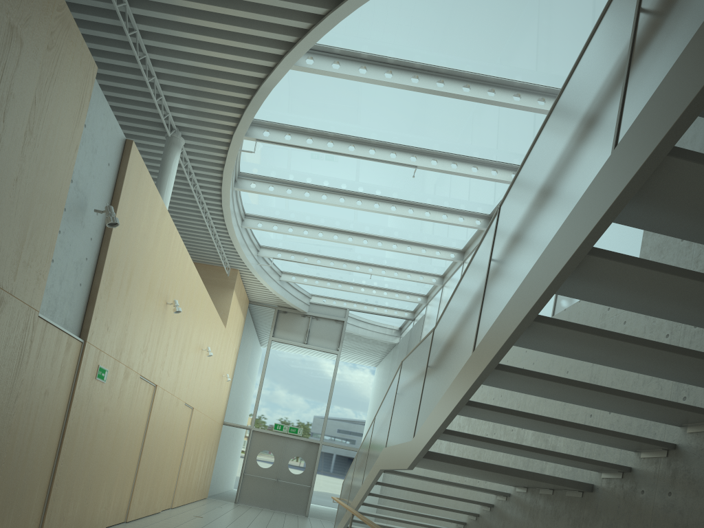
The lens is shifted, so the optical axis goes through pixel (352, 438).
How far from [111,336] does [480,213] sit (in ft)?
22.1

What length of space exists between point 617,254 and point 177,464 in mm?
9978

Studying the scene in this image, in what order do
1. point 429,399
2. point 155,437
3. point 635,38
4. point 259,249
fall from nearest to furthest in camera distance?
point 635,38 → point 429,399 → point 155,437 → point 259,249

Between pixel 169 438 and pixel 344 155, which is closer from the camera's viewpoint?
pixel 344 155

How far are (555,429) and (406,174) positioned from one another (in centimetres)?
646

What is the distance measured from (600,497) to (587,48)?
10.6ft

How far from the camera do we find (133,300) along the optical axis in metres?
6.75

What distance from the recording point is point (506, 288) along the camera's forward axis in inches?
126

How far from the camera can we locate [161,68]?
6401mm

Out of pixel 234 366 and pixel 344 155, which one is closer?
pixel 344 155

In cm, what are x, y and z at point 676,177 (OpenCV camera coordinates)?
(114, -91, 204)

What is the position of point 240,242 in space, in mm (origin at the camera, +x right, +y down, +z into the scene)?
(-2236, -3957, 11761)

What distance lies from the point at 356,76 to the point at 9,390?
5025 millimetres

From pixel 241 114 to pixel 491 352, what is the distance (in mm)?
5654

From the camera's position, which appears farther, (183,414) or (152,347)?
(183,414)

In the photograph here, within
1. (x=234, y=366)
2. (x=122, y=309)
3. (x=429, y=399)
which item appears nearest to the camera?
(x=429, y=399)

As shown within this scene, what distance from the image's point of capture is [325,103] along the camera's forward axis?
7.50 meters

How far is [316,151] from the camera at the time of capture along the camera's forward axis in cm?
825

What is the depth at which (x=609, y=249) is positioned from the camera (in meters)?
5.58

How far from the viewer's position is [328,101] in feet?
24.4

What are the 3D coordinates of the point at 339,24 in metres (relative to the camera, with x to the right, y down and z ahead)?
(-0.13, -4.32, 6.09)

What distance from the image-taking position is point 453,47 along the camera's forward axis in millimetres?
6219

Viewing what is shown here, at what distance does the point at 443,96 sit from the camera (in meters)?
7.07
